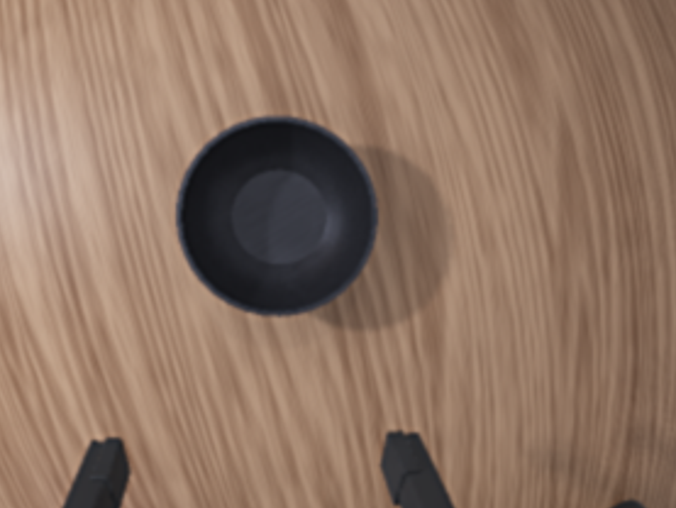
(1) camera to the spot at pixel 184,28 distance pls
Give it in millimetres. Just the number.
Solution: 250
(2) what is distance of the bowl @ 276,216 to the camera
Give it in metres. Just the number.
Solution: 0.259
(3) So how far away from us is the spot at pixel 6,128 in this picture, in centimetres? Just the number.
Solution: 24.1
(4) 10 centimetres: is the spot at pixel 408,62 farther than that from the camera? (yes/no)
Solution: yes
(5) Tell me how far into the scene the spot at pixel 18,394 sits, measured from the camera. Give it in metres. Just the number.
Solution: 0.254
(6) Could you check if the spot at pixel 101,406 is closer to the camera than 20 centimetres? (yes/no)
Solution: no
